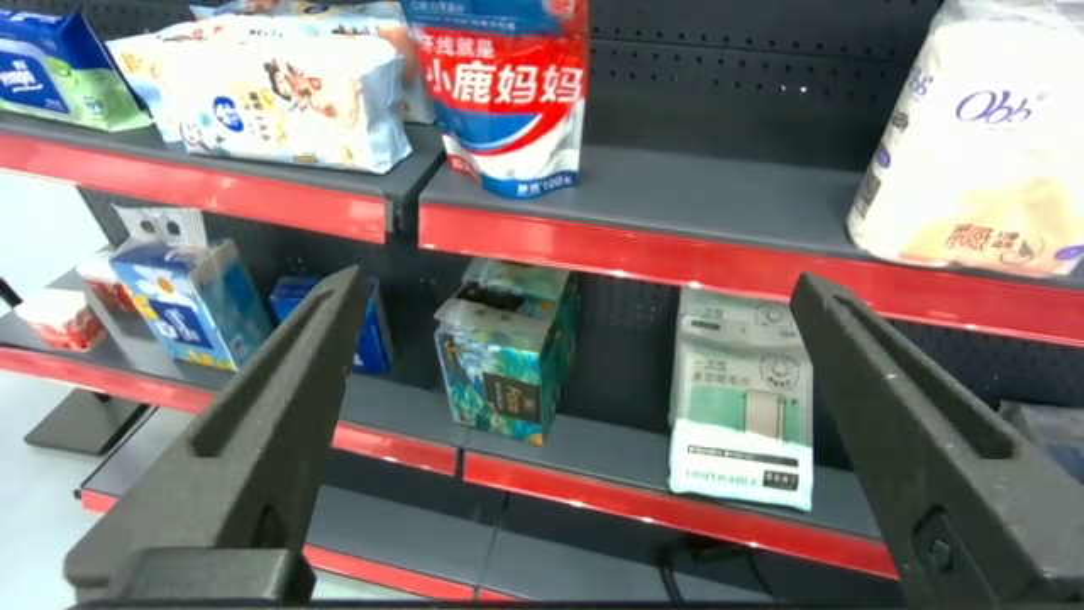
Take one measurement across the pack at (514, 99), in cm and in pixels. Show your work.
Physical size ≈ 12.6 cm
Edge pixels: (434, 99), (585, 99)
Apparent size = 585 - 434 = 151 px
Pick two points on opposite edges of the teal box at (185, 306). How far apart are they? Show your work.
Physical size ≈ 16.0 cm
Edge pixels: (149, 328), (245, 270)
Apparent size = sqrt((245 - 149)^2 + (328 - 270)^2) = 112 px
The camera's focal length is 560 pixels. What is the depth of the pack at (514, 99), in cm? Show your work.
Depth = focal length * physical size / apparent size = 560 * 12.6 / 151 = 46.7 cm
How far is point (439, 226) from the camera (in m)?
0.490
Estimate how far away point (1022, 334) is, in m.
0.422
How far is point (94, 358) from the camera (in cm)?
84.0
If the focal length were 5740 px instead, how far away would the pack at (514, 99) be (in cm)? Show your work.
Depth = focal length * physical size / apparent size = 5740 * 12.6 / 151 = 479.0 cm
